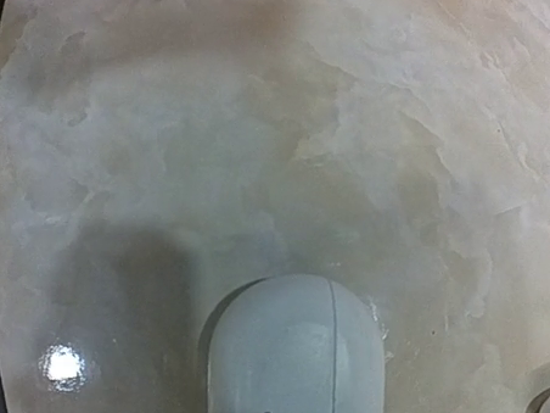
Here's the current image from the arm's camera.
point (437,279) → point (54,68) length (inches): 5
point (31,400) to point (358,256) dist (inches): 4
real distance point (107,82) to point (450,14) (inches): 5
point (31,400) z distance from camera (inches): 4
